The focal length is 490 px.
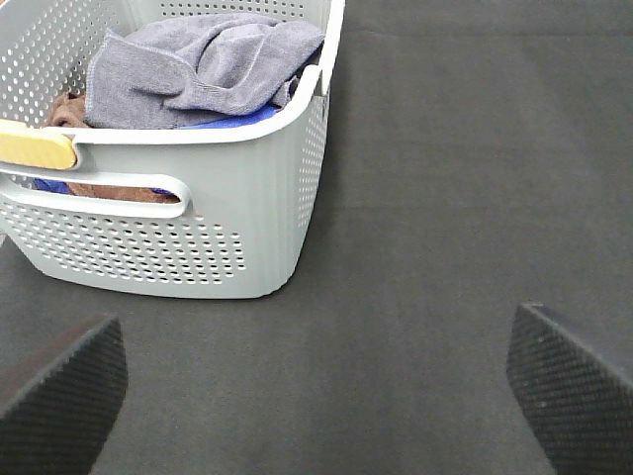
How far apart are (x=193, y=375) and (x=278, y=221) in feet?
0.448

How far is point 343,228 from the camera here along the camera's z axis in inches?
18.02

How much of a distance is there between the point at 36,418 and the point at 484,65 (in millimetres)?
647

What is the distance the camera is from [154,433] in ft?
1.115

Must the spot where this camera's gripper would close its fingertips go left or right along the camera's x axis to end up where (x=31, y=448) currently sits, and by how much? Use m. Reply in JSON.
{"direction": "left", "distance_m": 0.048}

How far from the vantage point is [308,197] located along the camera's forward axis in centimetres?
41.0

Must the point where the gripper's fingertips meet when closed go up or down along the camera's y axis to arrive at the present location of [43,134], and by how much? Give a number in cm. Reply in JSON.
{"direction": "up", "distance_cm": 7.4}

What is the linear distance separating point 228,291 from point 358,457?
15.3cm

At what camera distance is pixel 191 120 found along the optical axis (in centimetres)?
46.4

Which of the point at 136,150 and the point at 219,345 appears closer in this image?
the point at 136,150

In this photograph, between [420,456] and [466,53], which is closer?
[420,456]

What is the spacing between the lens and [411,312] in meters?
0.401

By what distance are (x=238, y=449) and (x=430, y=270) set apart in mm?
211

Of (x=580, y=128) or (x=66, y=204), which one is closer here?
(x=66, y=204)

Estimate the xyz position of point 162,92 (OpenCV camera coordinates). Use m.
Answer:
(-0.140, -0.113, 0.451)

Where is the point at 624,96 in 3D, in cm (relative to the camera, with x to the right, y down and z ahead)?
(37.1, -14.3, 59.0)

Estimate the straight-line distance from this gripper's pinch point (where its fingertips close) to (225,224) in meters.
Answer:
0.207

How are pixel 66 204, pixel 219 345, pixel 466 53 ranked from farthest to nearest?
pixel 466 53, pixel 219 345, pixel 66 204

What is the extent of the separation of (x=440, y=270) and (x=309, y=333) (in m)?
0.130

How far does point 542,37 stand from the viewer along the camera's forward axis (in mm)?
674

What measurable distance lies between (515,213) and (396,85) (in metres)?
0.225

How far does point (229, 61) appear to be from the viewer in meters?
0.475

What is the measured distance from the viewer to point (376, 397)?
14.05 inches

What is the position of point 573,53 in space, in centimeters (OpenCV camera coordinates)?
(33.9, -21.3, 64.7)

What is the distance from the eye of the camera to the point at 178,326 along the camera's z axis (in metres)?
0.392

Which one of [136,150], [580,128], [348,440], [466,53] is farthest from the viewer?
[466,53]

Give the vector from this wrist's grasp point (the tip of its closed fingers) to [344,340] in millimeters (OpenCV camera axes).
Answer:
(24, 67, 263)
